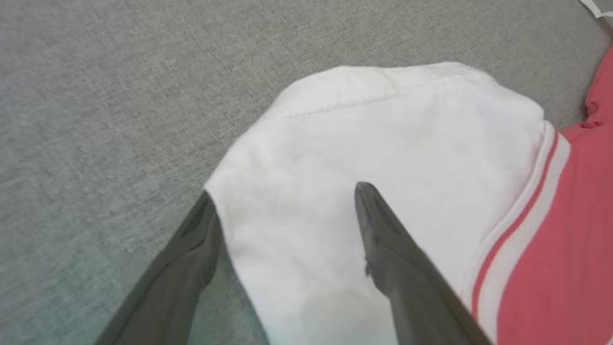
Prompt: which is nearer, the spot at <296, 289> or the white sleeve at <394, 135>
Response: spot at <296, 289>

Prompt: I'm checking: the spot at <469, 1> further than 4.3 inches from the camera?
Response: Yes

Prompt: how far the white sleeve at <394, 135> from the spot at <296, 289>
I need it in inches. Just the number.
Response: 2.8

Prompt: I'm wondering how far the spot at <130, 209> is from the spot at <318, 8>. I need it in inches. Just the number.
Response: 4.8

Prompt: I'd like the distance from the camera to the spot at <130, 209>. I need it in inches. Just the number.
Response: 3.7

